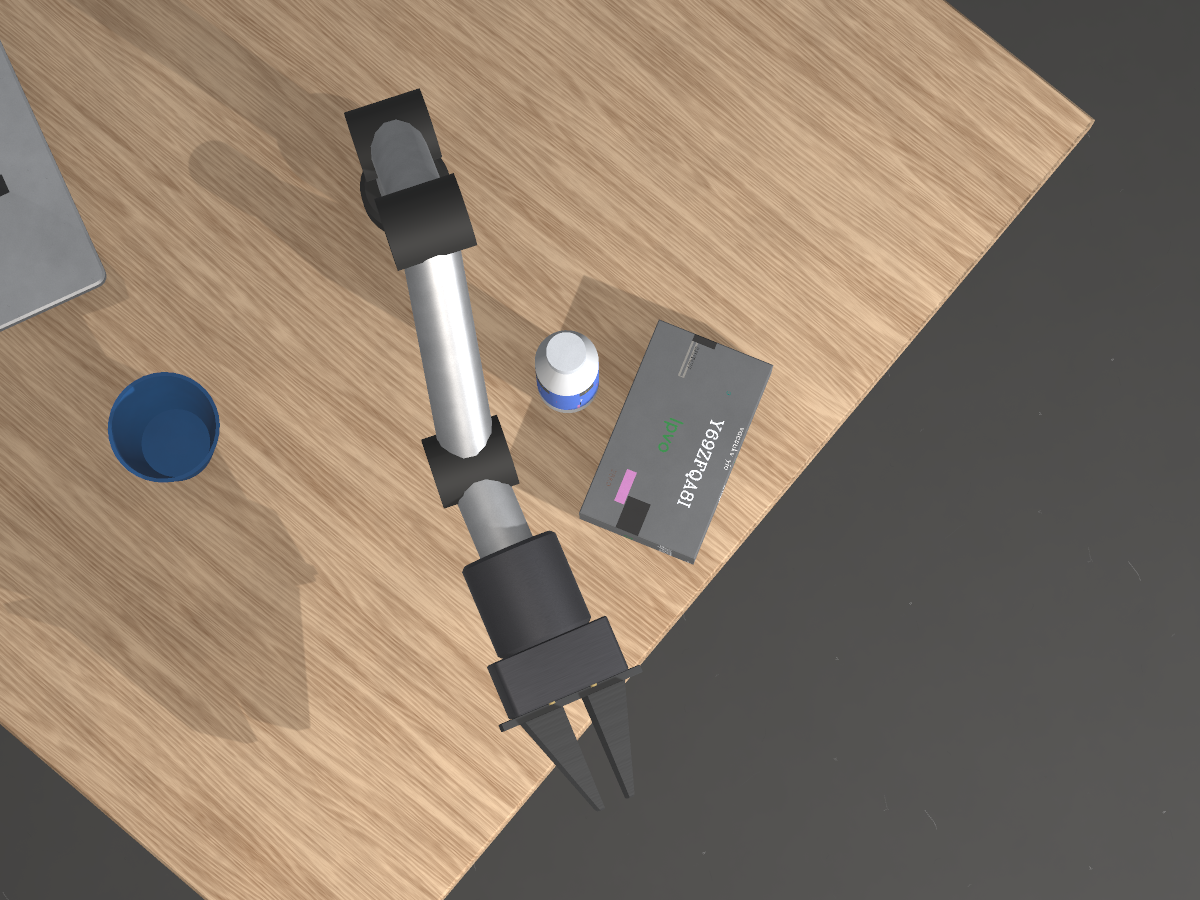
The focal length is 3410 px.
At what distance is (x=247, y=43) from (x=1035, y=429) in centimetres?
100.3

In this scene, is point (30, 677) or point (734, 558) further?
point (734, 558)

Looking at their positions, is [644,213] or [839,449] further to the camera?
[839,449]

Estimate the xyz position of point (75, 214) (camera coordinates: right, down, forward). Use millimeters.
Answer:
(-416, -187, 2703)

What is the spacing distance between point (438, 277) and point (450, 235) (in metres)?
0.04

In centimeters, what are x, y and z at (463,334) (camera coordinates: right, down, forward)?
(-9.8, -8.3, 244.4)

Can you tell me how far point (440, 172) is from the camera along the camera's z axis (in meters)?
2.68

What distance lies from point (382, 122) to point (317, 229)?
0.745 ft

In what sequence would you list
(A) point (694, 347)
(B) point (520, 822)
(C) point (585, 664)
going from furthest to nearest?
(B) point (520, 822) > (A) point (694, 347) > (C) point (585, 664)

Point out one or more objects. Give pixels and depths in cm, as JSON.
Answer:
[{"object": "box", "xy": [675, 442], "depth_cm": 264.8}]

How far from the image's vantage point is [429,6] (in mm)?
2742

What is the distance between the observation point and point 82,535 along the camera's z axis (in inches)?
105.26

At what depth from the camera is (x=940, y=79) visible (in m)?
2.73

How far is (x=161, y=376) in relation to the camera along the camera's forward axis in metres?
2.62

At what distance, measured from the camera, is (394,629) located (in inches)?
104.78

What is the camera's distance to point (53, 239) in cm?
270.0

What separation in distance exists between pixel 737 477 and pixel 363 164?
0.40m

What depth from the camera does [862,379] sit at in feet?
8.84
